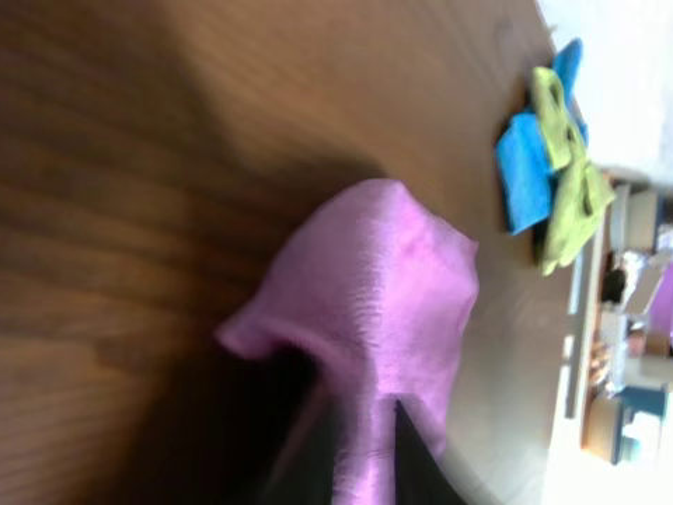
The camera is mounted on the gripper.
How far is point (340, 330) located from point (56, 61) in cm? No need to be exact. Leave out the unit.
11
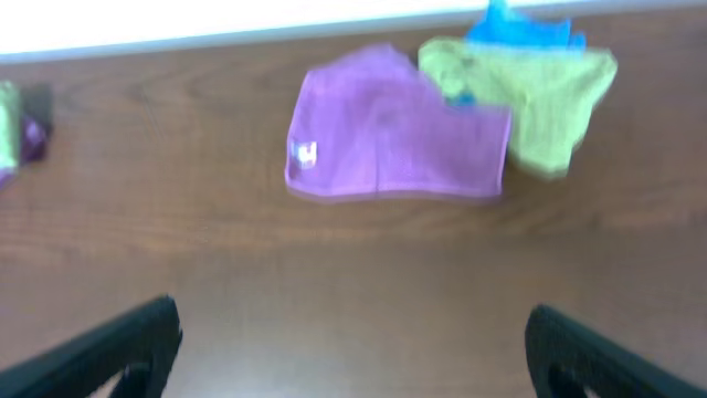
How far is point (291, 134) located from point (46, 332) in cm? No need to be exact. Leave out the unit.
37
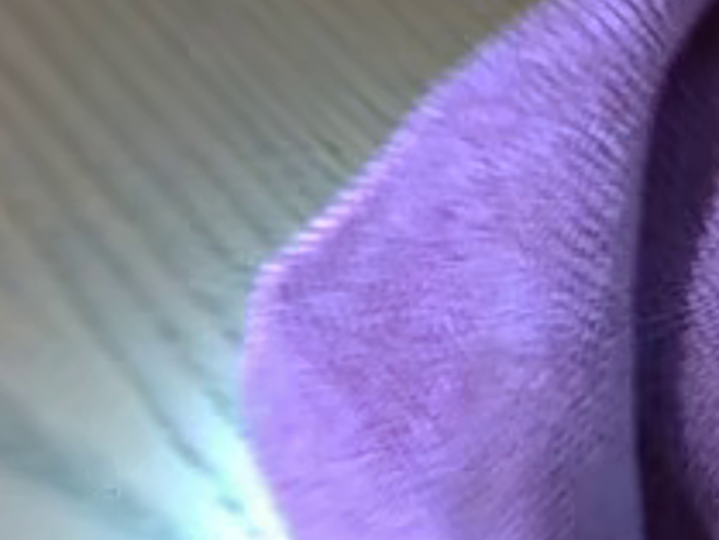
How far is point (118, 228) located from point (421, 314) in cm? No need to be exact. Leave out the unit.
7
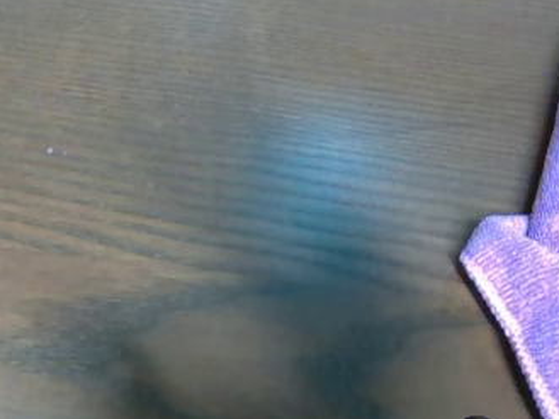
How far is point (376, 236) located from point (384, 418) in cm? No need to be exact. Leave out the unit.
7
